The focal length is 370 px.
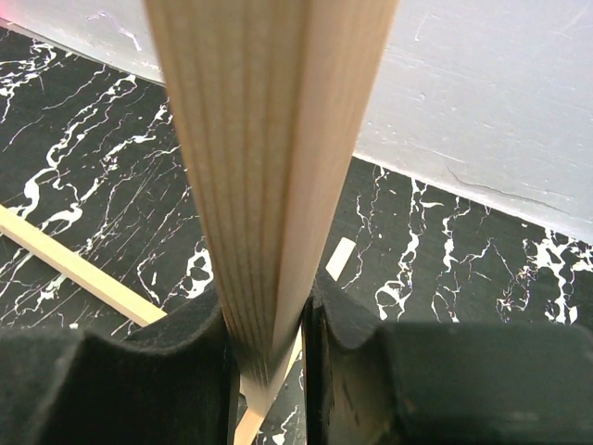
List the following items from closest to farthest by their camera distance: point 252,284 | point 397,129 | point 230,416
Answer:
point 252,284 < point 230,416 < point 397,129

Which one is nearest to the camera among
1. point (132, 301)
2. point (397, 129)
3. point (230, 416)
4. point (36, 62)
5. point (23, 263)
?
point (230, 416)

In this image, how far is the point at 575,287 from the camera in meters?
0.325

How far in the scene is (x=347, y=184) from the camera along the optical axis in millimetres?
361

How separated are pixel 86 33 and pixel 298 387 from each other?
0.443 m

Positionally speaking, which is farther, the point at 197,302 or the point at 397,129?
the point at 397,129

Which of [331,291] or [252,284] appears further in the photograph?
[331,291]

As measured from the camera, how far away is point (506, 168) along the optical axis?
0.332 metres

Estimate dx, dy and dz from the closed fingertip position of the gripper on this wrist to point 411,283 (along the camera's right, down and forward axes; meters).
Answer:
(0.107, 0.032, 0.163)

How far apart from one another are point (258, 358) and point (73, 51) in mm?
475

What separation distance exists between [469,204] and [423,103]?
115mm

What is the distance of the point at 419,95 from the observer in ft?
1.025

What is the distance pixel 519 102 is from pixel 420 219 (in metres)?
0.125

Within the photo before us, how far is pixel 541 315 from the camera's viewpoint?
0.308 metres

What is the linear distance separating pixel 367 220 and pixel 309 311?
242mm

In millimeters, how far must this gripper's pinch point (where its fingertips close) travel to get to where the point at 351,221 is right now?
200

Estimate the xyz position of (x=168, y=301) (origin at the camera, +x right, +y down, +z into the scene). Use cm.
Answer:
(-10.1, 5.9, 28.5)

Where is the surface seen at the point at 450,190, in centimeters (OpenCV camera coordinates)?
(15.6, -3.6, 36.8)

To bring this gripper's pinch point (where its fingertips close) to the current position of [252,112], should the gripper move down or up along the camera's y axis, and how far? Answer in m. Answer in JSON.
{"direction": "up", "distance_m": 0.028}

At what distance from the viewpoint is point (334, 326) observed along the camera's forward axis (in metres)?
0.078

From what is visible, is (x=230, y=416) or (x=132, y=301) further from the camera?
(x=132, y=301)

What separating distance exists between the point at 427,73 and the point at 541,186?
0.153m

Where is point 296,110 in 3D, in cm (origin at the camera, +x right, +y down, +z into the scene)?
(0.0, -1.2, 3.6)

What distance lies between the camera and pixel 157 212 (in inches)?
12.74

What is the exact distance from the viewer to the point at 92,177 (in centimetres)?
33.6

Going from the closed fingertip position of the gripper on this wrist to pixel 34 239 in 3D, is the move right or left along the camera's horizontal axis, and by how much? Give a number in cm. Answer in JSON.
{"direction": "left", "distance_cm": 20.0}

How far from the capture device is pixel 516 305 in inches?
12.25
